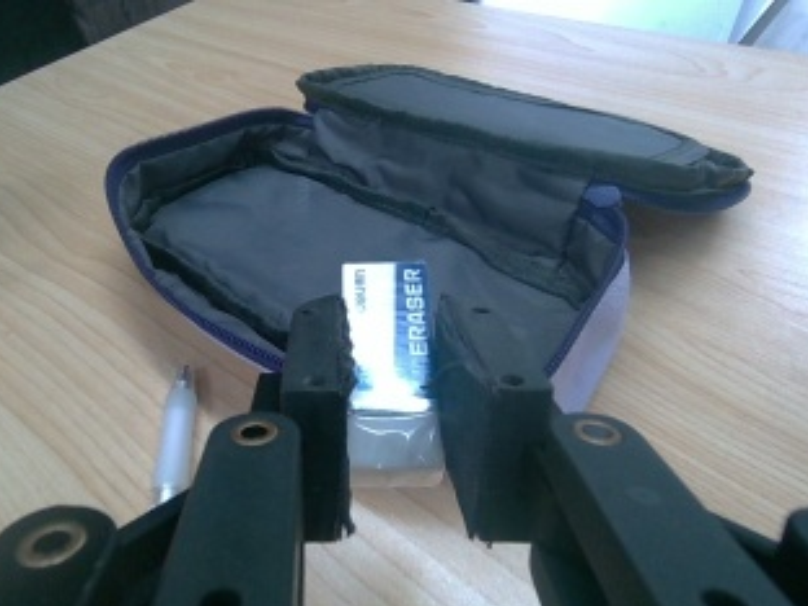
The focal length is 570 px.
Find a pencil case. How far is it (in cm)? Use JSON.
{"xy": [451, 174], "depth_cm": 25.9}
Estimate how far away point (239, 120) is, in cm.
28.8
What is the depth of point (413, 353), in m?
0.104
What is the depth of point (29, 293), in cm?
27.0
